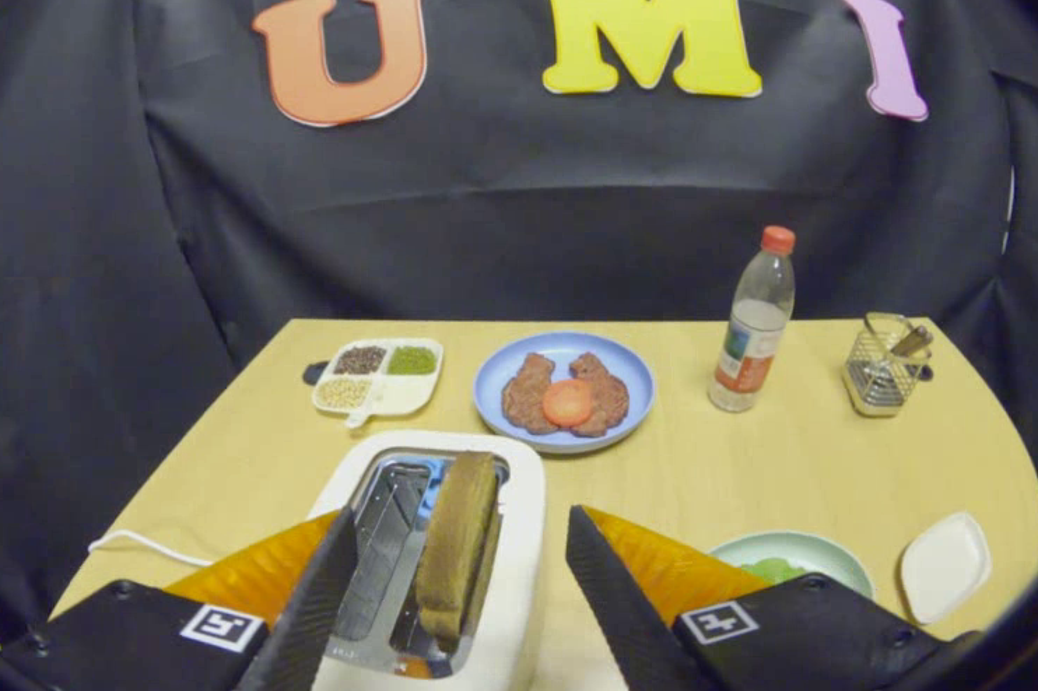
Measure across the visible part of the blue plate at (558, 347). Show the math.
Actual size ≈ 21.1 cm
Edges: (474, 393), (653, 393)
Size in pixels = 653 - 474 = 179 px
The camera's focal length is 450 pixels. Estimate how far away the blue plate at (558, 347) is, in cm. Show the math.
Depth = focal length × actual size / size in pixels = 450 × 21.1 / 179 = 53.0 cm
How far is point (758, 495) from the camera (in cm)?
33.5
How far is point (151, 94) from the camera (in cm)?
59.3
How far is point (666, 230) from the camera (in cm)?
68.3
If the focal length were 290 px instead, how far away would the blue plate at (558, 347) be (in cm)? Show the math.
Depth = focal length × actual size / size in pixels = 290 × 21.1 / 179 = 34.2 cm
